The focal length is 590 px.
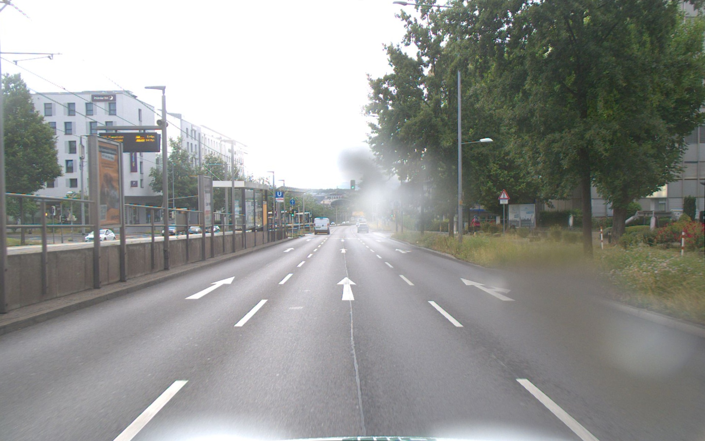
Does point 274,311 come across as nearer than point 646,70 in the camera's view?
Yes

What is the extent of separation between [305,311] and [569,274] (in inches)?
299

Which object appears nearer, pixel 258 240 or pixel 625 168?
pixel 625 168

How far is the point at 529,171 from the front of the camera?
1688cm

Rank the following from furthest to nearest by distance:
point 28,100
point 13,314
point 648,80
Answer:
point 28,100, point 648,80, point 13,314

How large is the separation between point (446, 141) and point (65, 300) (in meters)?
23.1

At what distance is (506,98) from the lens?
52.3 feet

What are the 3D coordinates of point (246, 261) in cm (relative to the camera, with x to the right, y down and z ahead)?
(-432, 165, 2299)

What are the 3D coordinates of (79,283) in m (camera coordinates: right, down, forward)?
(-5.43, 1.23, 11.52)

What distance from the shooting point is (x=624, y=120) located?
610 inches

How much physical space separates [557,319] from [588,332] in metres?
1.00

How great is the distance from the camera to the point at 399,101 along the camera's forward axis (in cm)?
3304

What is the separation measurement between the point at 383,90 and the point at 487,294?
23.3 metres

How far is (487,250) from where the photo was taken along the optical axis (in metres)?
26.0

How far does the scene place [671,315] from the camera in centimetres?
920

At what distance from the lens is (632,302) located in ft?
34.8

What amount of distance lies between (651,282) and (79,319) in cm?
962

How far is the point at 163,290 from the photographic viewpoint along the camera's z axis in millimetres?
13176

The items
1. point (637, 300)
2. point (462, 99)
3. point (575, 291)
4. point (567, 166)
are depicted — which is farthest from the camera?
point (462, 99)

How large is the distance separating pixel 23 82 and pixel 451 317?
173ft

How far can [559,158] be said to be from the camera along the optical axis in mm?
15074

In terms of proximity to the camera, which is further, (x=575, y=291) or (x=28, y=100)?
(x=28, y=100)

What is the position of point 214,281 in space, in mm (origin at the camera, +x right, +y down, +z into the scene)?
(-3708, 1591, 15287)
